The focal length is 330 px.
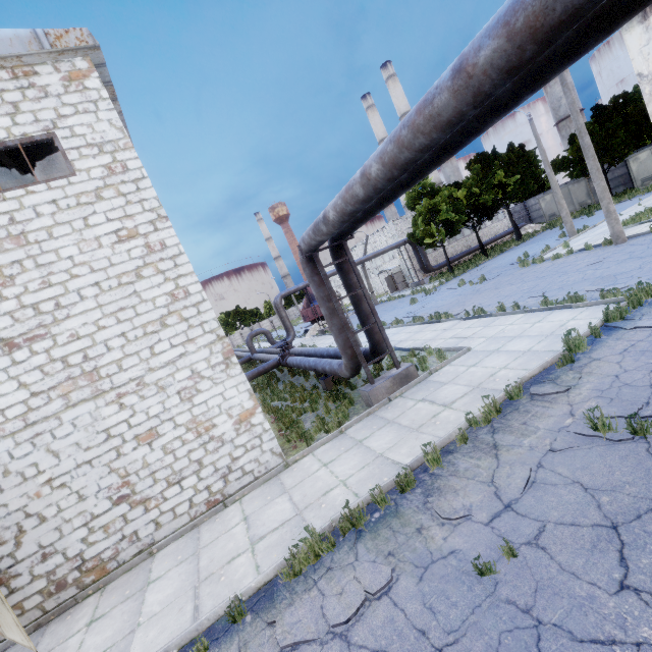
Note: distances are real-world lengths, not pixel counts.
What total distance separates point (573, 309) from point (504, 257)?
20566 millimetres

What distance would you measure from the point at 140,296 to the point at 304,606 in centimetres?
696

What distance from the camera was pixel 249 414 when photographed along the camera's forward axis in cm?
848

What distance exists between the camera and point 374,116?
5897 cm

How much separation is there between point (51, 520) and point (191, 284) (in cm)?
583

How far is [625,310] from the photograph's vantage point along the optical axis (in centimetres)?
815

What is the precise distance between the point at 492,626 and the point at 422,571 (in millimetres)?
969

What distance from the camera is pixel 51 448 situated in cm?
698

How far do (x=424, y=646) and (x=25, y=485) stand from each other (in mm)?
8055

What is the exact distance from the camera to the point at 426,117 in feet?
13.2

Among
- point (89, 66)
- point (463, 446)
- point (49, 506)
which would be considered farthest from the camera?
point (89, 66)

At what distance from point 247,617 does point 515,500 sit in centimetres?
403

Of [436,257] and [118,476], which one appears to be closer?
[118,476]

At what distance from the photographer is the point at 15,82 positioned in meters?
7.18

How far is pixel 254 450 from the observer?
846cm

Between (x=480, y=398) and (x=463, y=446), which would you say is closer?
(x=463, y=446)

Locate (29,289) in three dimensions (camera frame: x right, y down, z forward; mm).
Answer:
(-6401, -780, 7027)

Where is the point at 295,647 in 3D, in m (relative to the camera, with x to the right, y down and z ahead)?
(-0.35, 3.77, 3.82)

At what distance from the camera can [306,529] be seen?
502 centimetres

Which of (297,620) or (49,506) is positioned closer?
(297,620)

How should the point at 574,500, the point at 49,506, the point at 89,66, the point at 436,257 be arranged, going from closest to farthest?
the point at 574,500
the point at 49,506
the point at 89,66
the point at 436,257

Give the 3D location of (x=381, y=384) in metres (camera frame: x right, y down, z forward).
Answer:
(1.60, 1.69, 9.42)

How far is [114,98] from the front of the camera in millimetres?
9148
